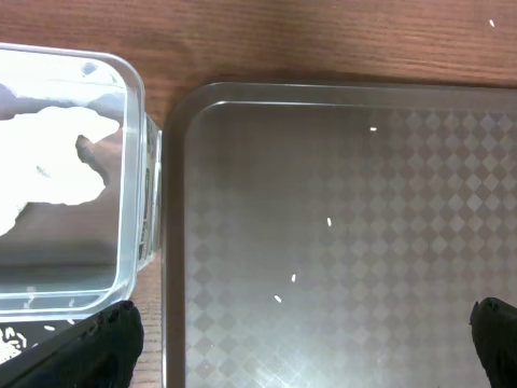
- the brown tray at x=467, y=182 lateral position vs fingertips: right 0.144 metres
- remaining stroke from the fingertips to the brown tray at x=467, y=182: 0.210 metres
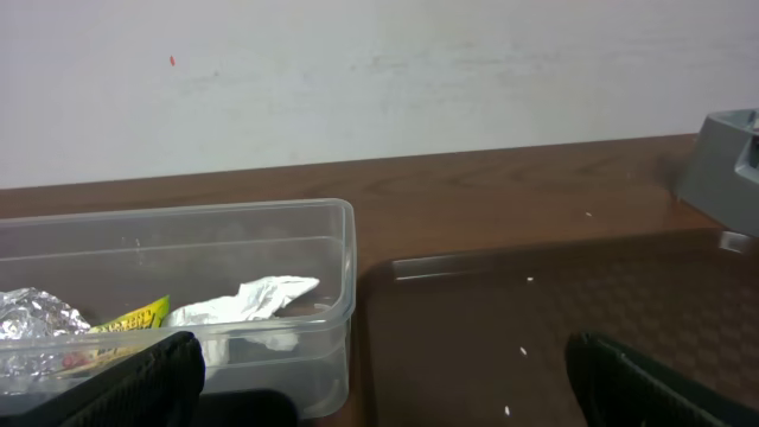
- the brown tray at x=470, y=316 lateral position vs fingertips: right 0.074 metres
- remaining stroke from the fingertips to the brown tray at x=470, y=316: 0.182 metres
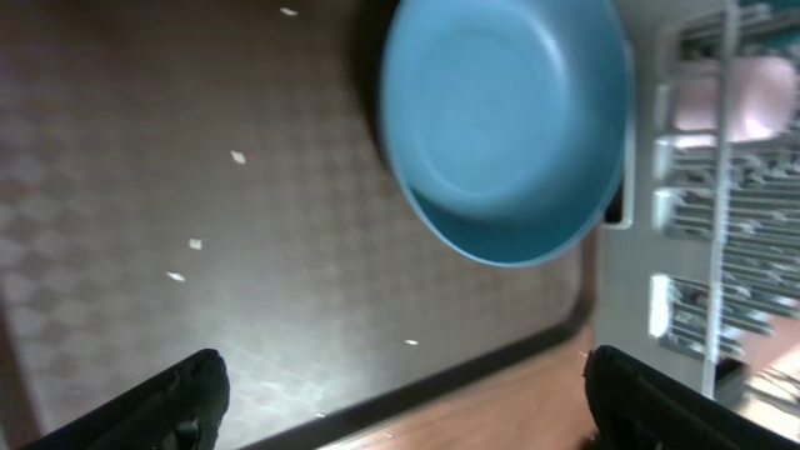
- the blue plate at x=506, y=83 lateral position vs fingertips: right 0.077 metres
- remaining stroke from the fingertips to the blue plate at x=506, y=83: 0.246 metres
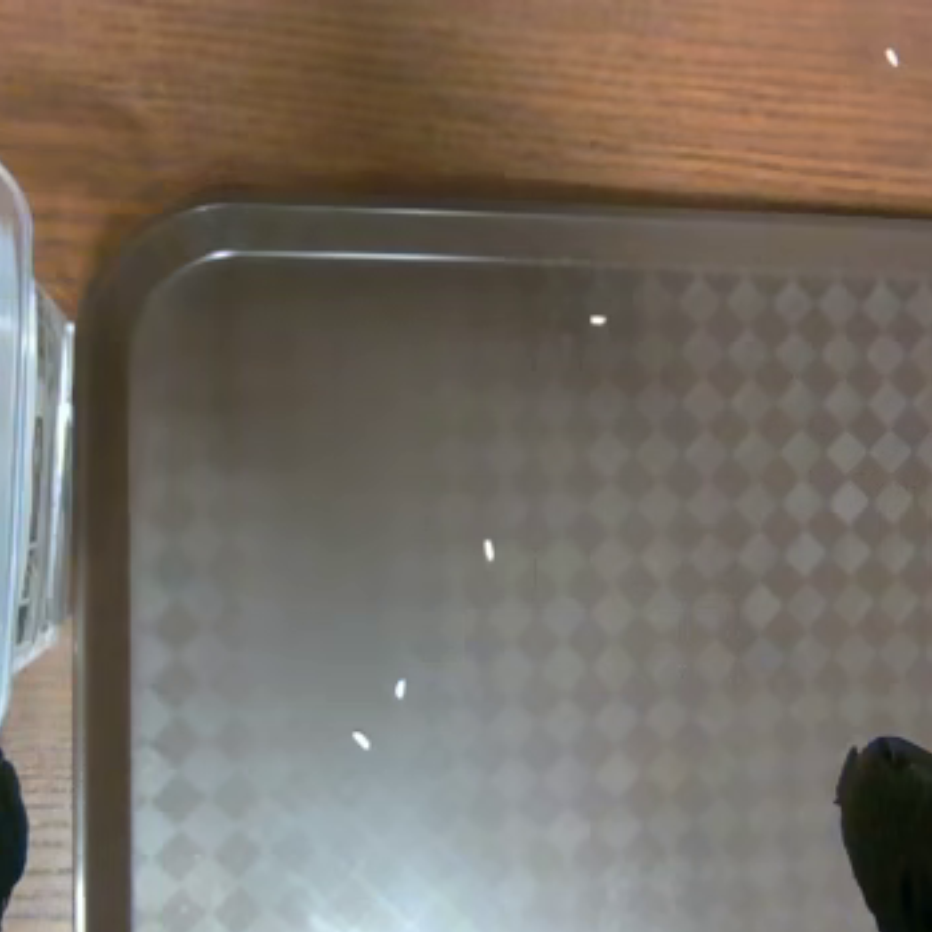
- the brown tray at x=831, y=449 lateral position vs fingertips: right 0.144 metres
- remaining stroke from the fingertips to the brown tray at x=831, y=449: 0.211 metres
